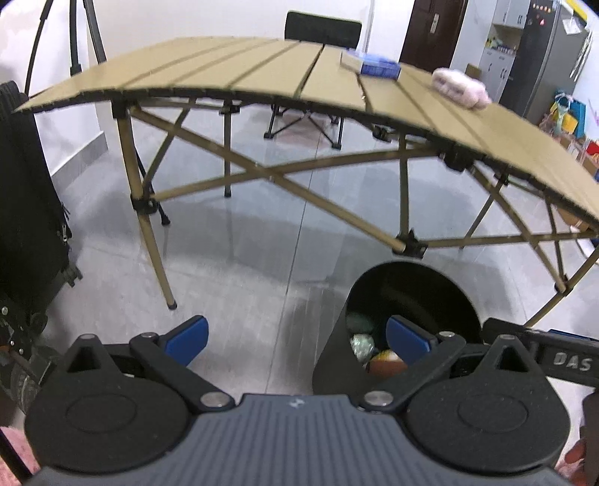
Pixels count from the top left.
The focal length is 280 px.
What's farther from the viewpoint: the bin near x=330, y=366 or the grey tile floor near x=243, y=269?
the grey tile floor

distance camera the surface at x=222, y=329
Use centimeters.
roughly 58.8 centimetres

At what distance from the camera does the surface at x=386, y=313 appear, in centimeters?
roughly 50.8 centimetres

Say how much deeper the surface at x=161, y=62 sits than the surface at x=320, y=430. Use centimeters.
roughly 23.8 centimetres

Depth estimate for the surface at x=218, y=85, please. Use centimeters.
roughly 20.4 centimetres

Could you estimate how far the surface at x=438, y=304 is from the camera, in centimeters?
roughly 42.3 centimetres

How far is the surface at x=425, y=377 from me, looking through this camera, in centimeters?
roughly 6.8 centimetres

Estimate how far the surface at x=438, y=304 lies from the bin near x=330, y=366 in the physical scene. Use centimeters.
roughly 20.9 centimetres

